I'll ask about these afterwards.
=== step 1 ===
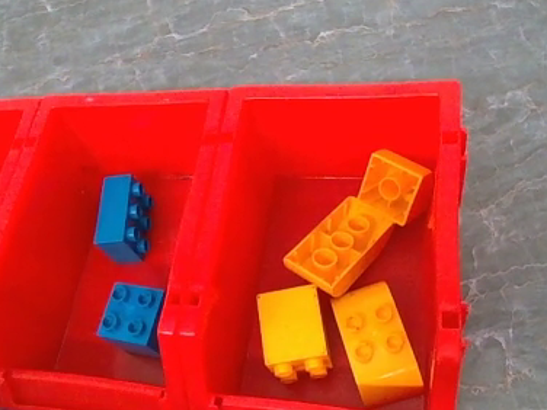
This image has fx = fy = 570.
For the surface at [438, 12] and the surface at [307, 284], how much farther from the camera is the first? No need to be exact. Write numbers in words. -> Three inches.
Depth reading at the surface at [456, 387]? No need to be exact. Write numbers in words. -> Nine inches.
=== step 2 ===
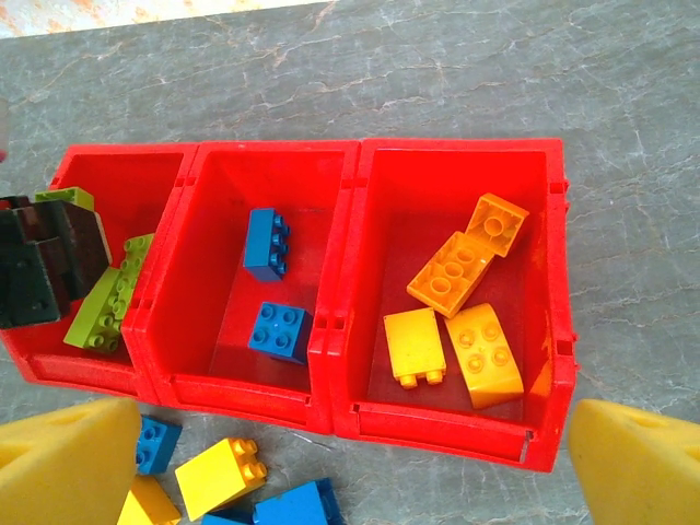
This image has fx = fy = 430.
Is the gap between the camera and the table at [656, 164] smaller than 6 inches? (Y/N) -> N.
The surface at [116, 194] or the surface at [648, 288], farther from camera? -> The surface at [116, 194].
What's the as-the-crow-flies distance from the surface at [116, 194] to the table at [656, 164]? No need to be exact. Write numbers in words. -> Seventeen inches.
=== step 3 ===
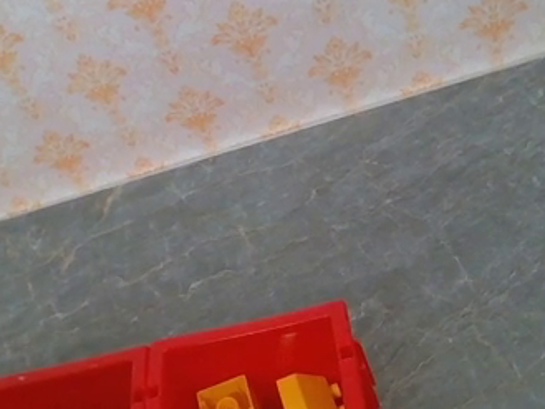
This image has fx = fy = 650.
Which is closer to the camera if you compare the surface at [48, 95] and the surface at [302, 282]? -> The surface at [302, 282].
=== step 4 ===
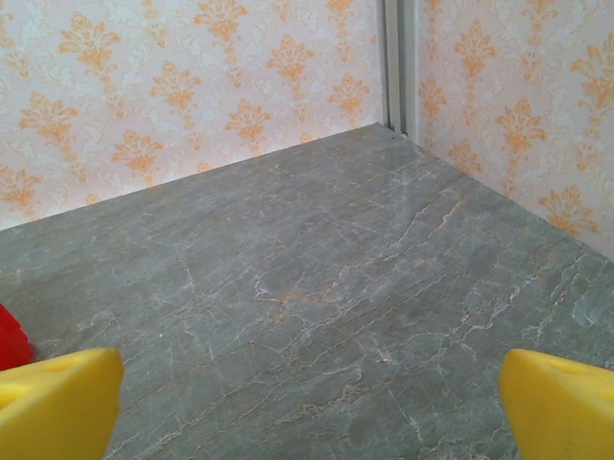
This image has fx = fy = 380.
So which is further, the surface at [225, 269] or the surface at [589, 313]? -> The surface at [225, 269].
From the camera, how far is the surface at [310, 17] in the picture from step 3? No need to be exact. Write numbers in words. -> Twenty-two inches.
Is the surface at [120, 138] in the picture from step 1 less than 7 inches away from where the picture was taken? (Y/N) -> N.
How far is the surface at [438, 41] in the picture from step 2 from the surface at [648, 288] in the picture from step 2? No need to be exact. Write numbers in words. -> Eleven inches.
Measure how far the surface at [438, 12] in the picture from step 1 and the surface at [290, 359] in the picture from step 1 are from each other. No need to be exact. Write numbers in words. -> Eleven inches.
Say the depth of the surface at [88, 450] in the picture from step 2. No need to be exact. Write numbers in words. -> Three inches.
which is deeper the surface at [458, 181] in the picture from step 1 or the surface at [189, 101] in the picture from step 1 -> The surface at [189, 101] in the picture from step 1.
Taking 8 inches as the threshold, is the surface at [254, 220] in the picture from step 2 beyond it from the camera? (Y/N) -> Y.
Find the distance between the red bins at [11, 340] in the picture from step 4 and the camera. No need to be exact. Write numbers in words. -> Nine inches.
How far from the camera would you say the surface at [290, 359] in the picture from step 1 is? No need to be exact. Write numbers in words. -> Eleven inches.
